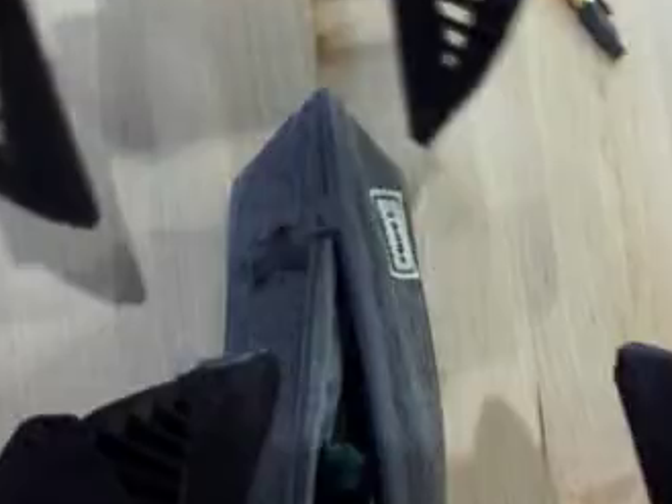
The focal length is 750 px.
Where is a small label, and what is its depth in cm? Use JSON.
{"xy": [387, 200], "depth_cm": 28.4}
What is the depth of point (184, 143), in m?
0.321
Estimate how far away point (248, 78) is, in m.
0.332
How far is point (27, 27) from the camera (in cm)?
18.4
